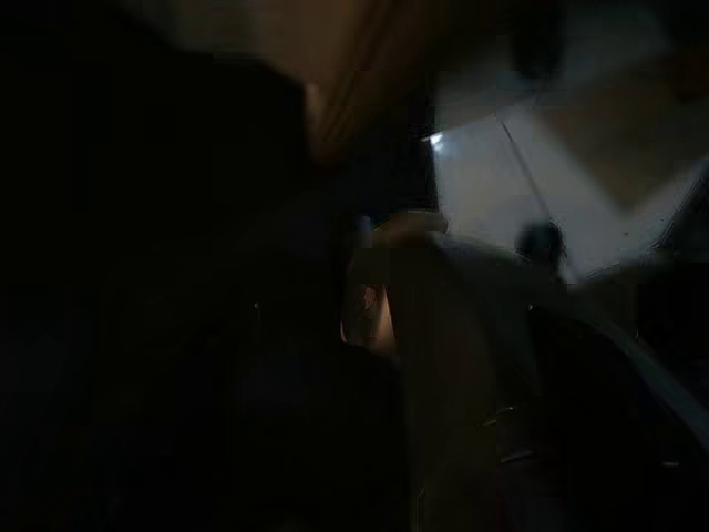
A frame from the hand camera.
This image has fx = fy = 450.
what is distance between the surface at (454, 188) and the surface at (445, 421)
Roughly is fine. Say it as you would aloud.
fifty-five centimetres
Which is further into the scene, the surface at (496, 146) or the surface at (240, 326)?
the surface at (496, 146)
Which is farther from the spot the photo was taken from, the surface at (454, 188) or the surface at (520, 499)?
the surface at (454, 188)
Checking: how far is the surface at (533, 129) from my camera right now? Roughly is fine. Say it as you would aloud.
sixty-five centimetres
Depth estimate for the surface at (445, 421), please. Roughly is fine. Say it as you would aloud.
twelve centimetres
What's the distance between the surface at (240, 326) and the surface at (520, 499)? Roughly is fine. Say it as you would aloud.
six centimetres
